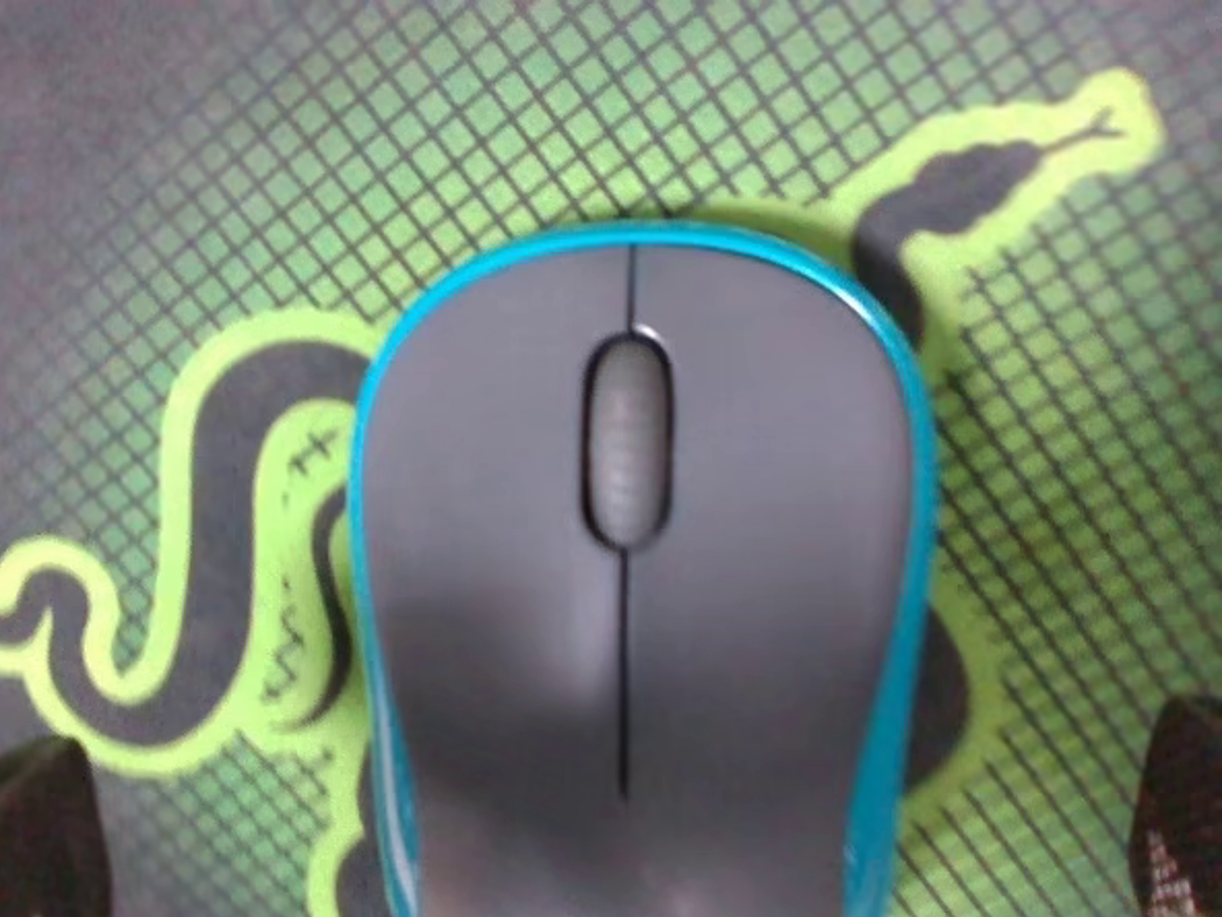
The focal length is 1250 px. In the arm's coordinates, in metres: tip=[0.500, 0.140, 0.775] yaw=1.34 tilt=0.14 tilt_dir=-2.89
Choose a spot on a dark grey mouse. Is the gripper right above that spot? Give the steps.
Dark grey mouse: pixel (634, 622)
Where the gripper would land: (607, 807)
Error right in the picture ≈ 0.002 m
Error up in the picture ≈ 0.021 m
Picture right, in the arm's axes = (cos(yaw), sin(yaw)) = (cos(1.34), sin(1.34)) = (0.229, 0.973)
Picture up, in the arm's axes = (-sin(yaw), cos(yaw)) = (-0.973, 0.229)
Move = error right · picture right + error up · picture up = 0.002 · (0.229, 0.973) + 0.021 · (-0.973, 0.229) = (-0.020, 0.007) m
New position = tip + move = (0.500, 0.140) + (-0.020, 0.007) = (0.480, 0.147) m
Distance to move = √((-0.020)² + 0.007²) = 0.021 m
Lined up (within 0.02 m)? 0.021 ≥ 0.02, so no
